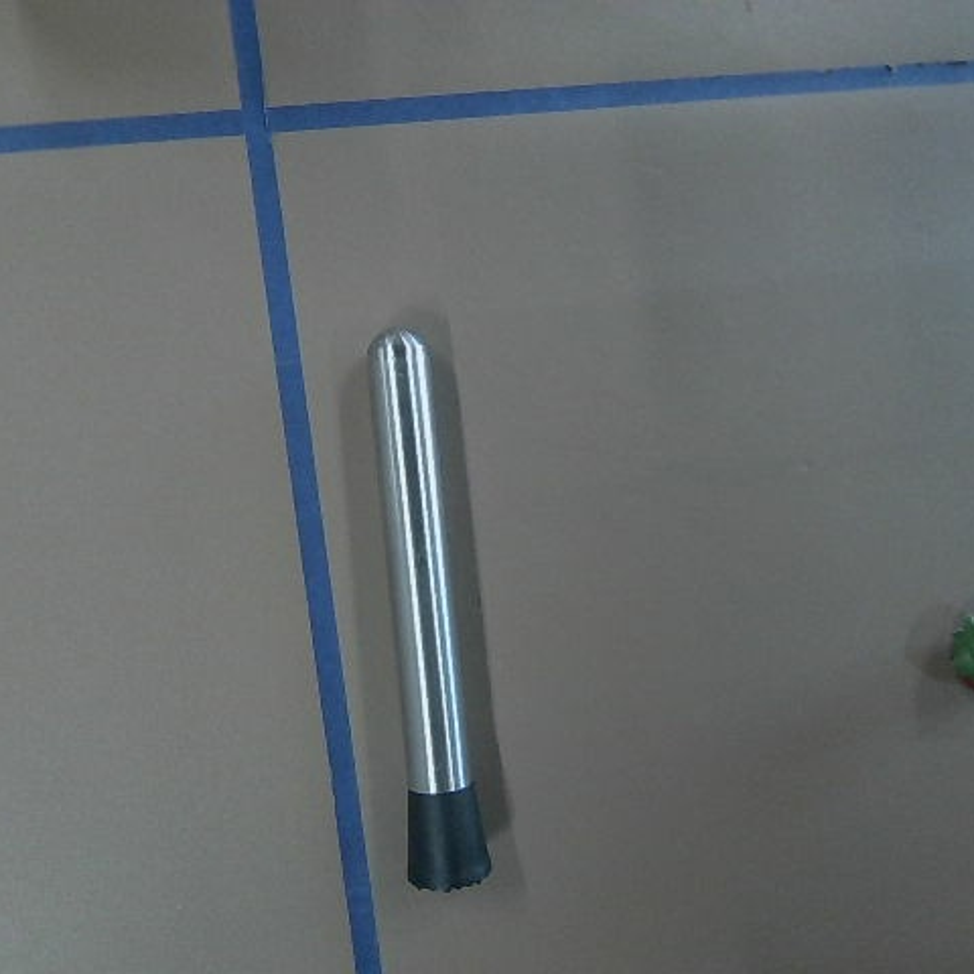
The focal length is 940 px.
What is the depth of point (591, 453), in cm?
38.1
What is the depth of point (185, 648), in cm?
35.8
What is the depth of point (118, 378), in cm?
35.5
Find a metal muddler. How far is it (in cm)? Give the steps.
Position in the image: (447, 832)
Endpoints: (407, 330), (450, 887)
Size in pixels = √((450 − 407)² + (887 − 330)²) = 559 px
True size ≈ 20.9 cm
Depth = focal length × true size ÷ size in pixels = 940 × 20.9 ÷ 559 = 35.1 cm
